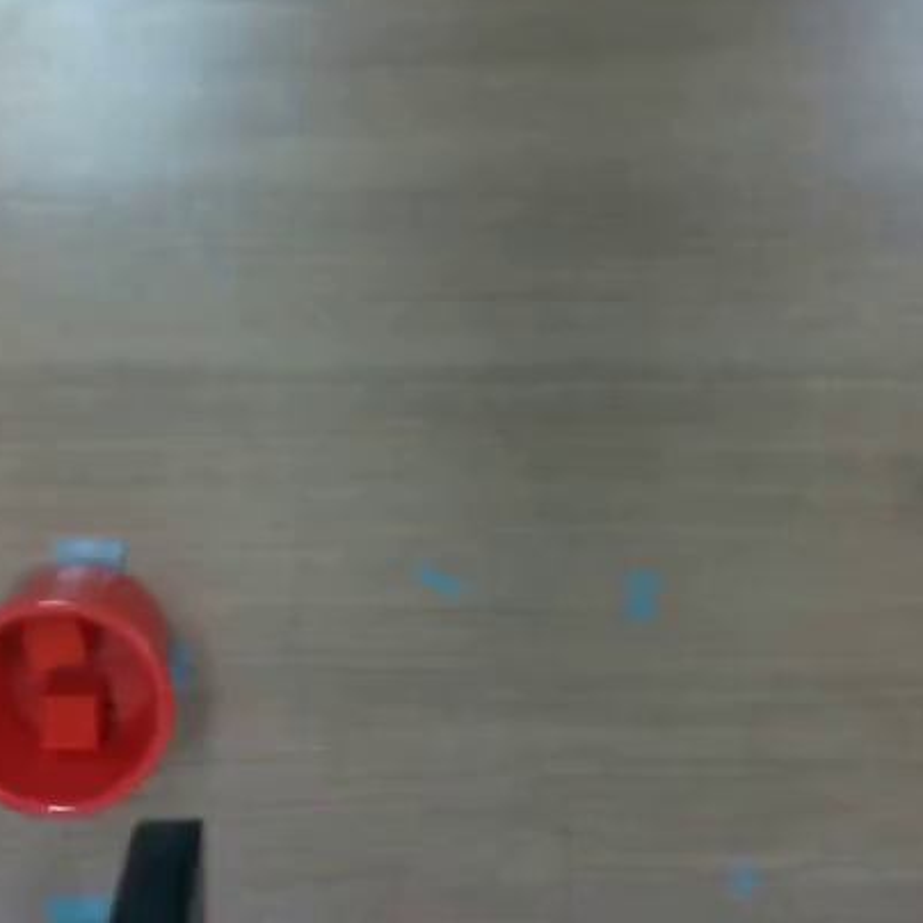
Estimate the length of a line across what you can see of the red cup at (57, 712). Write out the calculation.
Physical size ≈ 10.4 cm
Edges: (57, 567), (57, 814)
Size in pixels = 814 - 567 = 247 px
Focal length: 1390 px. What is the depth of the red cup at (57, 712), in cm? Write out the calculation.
Depth = focal length × physical size / size in pixels = 1390 × 10.4 / 247 = 58.5 cm
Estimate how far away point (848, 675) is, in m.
0.651
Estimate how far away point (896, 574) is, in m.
0.642
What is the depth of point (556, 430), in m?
0.627
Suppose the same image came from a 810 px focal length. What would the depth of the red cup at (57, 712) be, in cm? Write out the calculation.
Depth = focal length × physical size / size in pixels = 810 × 10.4 / 247 = 34.1 cm
